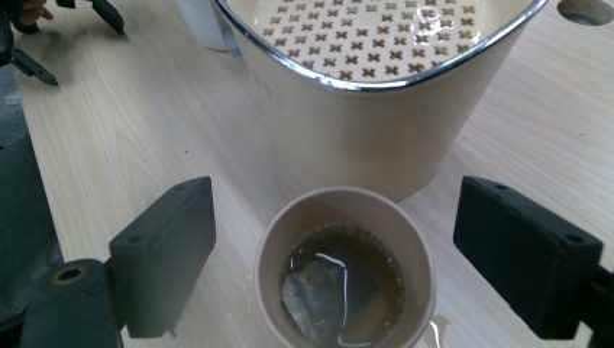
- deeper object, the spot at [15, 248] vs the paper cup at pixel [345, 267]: The spot at [15, 248]
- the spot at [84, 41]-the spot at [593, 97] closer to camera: The spot at [593, 97]
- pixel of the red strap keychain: Not in the image
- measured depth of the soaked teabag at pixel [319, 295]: 0.154 meters
